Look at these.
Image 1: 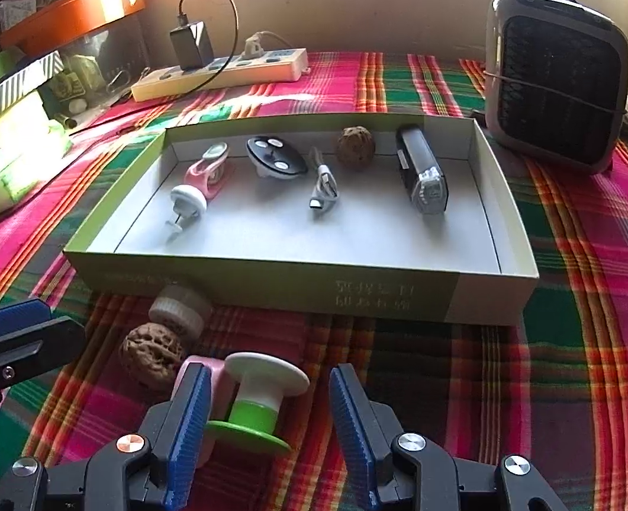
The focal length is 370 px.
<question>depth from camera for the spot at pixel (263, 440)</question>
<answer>105 millimeters from the camera.</answer>
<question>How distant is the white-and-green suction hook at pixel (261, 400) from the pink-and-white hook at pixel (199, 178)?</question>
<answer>Roughly 162 millimeters.</answer>
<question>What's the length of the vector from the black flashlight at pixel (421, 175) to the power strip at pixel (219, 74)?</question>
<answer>They're about 338 millimeters apart.</answer>
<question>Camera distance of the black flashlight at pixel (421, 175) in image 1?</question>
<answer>Approximately 198 millimeters.</answer>
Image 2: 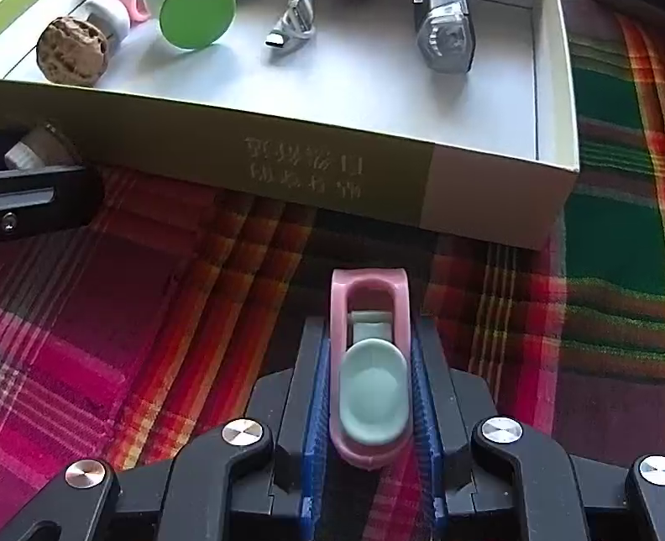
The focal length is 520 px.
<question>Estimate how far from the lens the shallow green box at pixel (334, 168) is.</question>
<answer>Looks like 134 millimeters.</answer>
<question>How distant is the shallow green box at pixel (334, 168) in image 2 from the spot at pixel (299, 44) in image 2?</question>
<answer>The distance is about 92 millimeters.</answer>
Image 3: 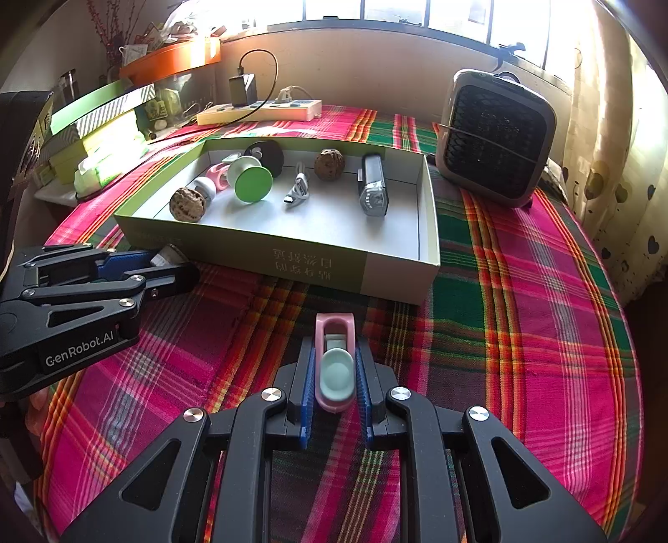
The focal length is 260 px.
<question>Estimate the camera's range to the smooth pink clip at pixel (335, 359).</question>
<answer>Maybe 102 millimeters.</answer>
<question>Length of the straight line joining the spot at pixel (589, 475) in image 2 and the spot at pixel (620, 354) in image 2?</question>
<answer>They're about 65 millimeters apart.</answer>
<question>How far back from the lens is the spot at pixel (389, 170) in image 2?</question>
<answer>About 130 millimeters from the camera.</answer>
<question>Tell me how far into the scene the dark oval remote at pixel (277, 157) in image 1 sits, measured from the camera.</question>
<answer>The dark oval remote at pixel (277, 157) in image 1 sits about 241 millimeters away.</answer>
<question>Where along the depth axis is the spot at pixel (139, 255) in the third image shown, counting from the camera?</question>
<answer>Close to 131 millimeters.</answer>
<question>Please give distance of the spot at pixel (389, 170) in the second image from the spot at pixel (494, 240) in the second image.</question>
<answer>That's roughly 38 millimeters.</answer>
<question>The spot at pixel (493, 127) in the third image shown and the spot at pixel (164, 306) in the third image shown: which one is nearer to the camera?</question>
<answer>the spot at pixel (164, 306) in the third image shown</answer>
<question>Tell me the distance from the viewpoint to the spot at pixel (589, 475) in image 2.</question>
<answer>Depth: 72 millimeters.</answer>
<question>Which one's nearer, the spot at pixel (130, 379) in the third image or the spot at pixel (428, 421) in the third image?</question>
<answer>Going with the spot at pixel (428, 421) in the third image.</answer>
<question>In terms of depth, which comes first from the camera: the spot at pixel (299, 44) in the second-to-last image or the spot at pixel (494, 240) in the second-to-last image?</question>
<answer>It's the spot at pixel (494, 240) in the second-to-last image.</answer>
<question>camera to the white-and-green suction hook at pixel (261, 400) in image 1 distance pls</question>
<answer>Around 120 millimeters.</answer>
